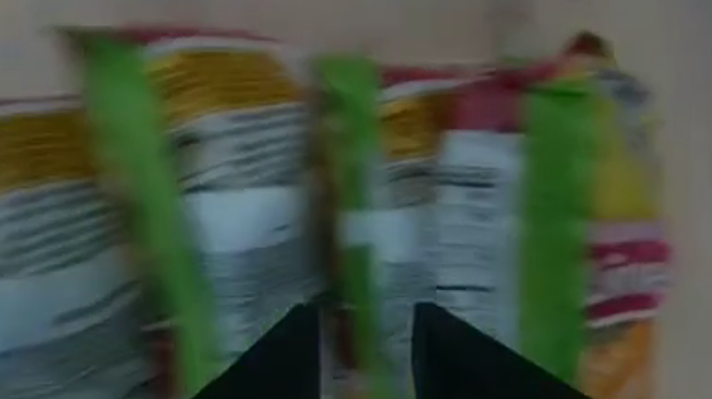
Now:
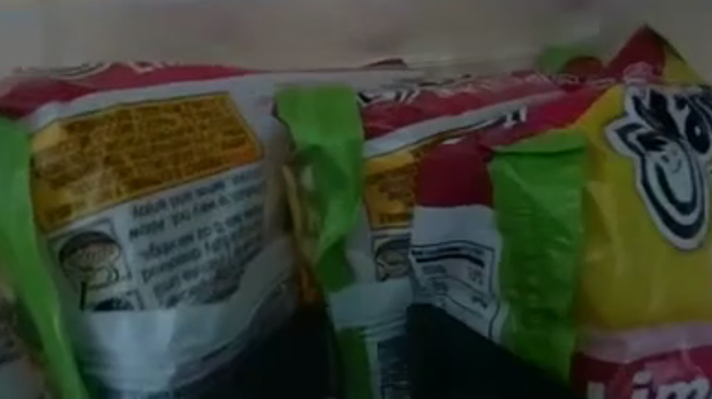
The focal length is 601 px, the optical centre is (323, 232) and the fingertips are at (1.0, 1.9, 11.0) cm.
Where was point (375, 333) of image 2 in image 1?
[380, 251]
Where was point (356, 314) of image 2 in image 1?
[365, 233]
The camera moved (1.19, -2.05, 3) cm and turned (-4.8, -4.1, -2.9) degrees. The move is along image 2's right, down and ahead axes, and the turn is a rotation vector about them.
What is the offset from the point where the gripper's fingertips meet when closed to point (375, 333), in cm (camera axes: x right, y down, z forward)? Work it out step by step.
Match in image 1: (380, 251)
Lens distortion: small
Corrected for the turn = (380, 251) rotated by (4.8, 4.1, 2.9) degrees = (424, 205)
Parallax in y = 205 − 333 = -128 px
Pixels from centre = 205 − 232 = -27 px
Depth = (focal length × move down − pixels from centre × move ahead) ÷ parallax = (601 × (-2.05) − (-27) × 3) ÷ (-128) = (-1232.05 − (-81)) ÷ (-128) = -1151.05 ÷ (-128) = 9.0 cm
Right of the camera = (x − centre x) × depth ÷ focal length = (375 − 323) × 9.0 ÷ 601 = 0.8 cm
Down from the camera = (y − centre y) × depth ÷ focal length = (333 − 232) × 9.0 ÷ 601 = 1.5 cm
From the fingertips = (right, down, depth) − fingertips = (0.8, 1.5, 9.0) − (1.0, 1.9, 11.0) = (-0.2, -0.4, -2.0) cm
Would the fingertips close on that exact spot? maybe
